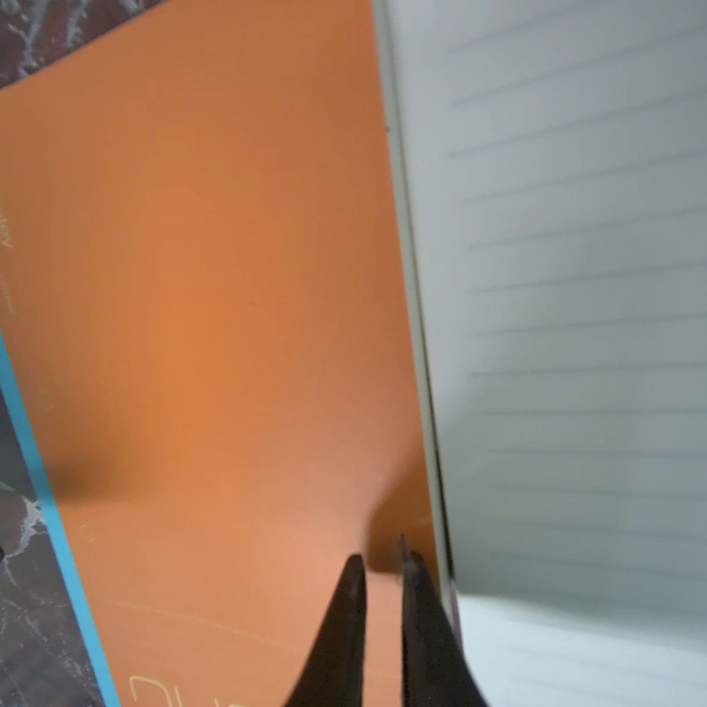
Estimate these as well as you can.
If the lined page located at column 684, row 172 switched sides relative to the gripper, would it end up on the camera's left?
yes
Is the pixel column number of the notebook located at column 637, row 244 lower than that of the image's centre column?
no
Rotate the picture 90 degrees clockwise: which edge, bottom or top, is the notebook located at column 637, row 244 now closer to?
bottom
